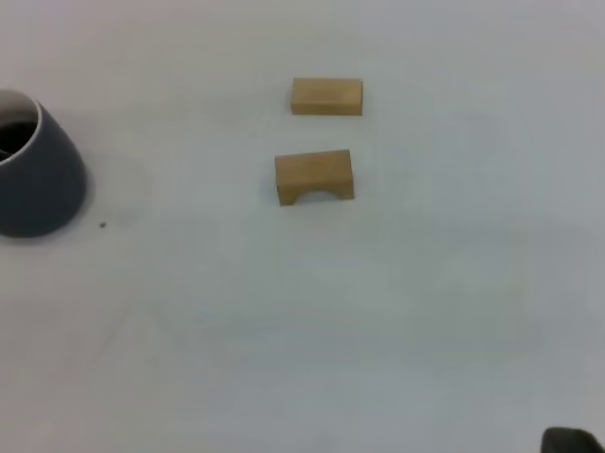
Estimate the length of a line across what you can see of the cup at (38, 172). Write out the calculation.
Physical size ~ 10.8 cm
Endpoints: (38, 101), (38, 236)
Size in pixels = 236 - 101 = 135 px
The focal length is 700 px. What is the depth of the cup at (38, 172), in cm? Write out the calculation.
Depth = focal length * physical size / size in pixels = 700 * 10.8 / 135 = 56.0 cm
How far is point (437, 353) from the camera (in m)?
0.51
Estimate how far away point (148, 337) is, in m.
0.52
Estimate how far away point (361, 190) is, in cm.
58.2
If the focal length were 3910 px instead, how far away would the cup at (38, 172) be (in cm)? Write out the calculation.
Depth = focal length * physical size / size in pixels = 3910 * 10.8 / 135 = 312.8 cm
